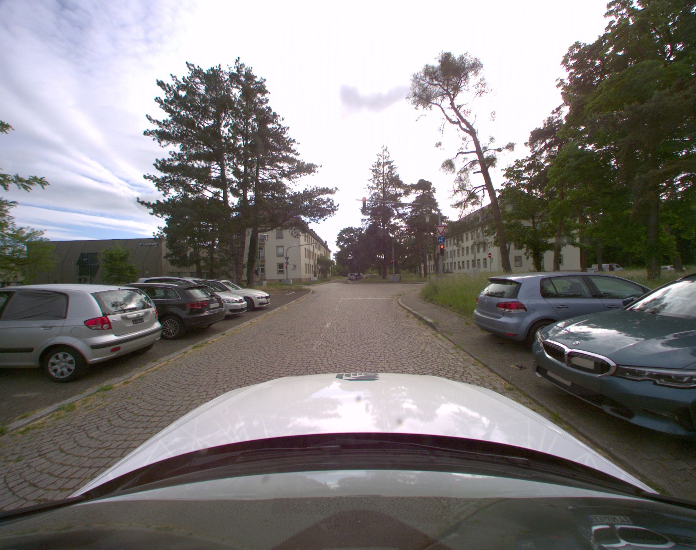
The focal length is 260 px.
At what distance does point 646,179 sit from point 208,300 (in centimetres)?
1125

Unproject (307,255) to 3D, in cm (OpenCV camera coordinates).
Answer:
(-929, -446, 5985)

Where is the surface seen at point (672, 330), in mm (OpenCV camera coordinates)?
(3146, 528, 2470)

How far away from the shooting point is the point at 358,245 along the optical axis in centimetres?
5940

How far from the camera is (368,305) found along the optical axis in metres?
12.8

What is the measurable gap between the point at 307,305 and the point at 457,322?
781 cm

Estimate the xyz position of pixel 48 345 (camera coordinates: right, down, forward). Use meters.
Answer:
(-4.67, 1.08, 4.21)

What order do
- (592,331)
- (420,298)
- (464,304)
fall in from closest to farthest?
1. (592,331)
2. (464,304)
3. (420,298)

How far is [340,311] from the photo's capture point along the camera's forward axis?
35.9 ft

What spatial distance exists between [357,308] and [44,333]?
897cm

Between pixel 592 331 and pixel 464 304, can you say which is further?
pixel 464 304

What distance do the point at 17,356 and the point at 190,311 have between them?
286cm

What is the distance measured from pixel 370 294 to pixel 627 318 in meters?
16.4

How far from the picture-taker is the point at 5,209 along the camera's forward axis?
7.67 meters

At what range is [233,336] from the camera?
7.10 m

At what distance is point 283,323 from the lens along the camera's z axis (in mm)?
8713

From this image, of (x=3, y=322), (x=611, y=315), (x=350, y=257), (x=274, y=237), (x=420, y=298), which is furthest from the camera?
(x=350, y=257)

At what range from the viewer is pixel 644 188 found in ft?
21.3

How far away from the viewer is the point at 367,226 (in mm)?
49656

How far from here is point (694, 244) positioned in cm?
6688

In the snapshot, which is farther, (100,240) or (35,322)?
(100,240)

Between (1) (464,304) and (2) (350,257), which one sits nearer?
(1) (464,304)

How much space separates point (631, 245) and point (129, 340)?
89.5ft
